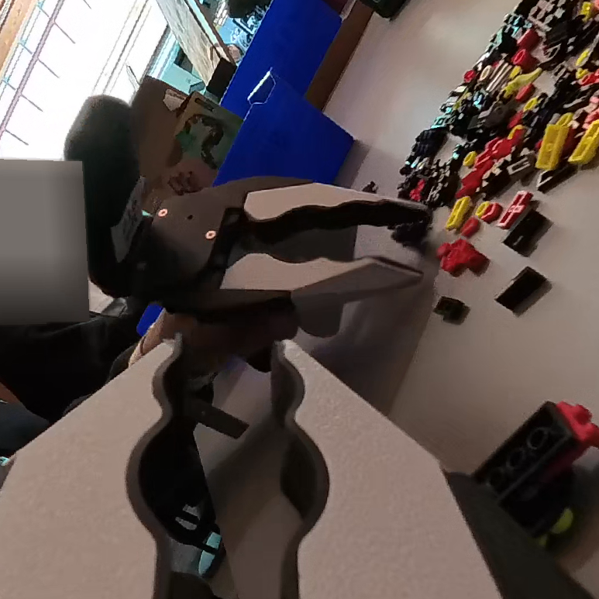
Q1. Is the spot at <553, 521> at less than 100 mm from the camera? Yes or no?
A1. No

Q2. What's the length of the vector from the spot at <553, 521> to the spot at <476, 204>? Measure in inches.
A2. Looks like 7.6 in.

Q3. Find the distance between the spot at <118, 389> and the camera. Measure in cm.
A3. Roughly 10.8 cm from the viewpoint.

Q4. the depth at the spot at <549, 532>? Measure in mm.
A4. Roughly 164 mm.

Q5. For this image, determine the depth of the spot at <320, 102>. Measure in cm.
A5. Estimated at 97.1 cm.

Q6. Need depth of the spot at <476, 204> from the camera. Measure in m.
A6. 0.326 m from the camera.

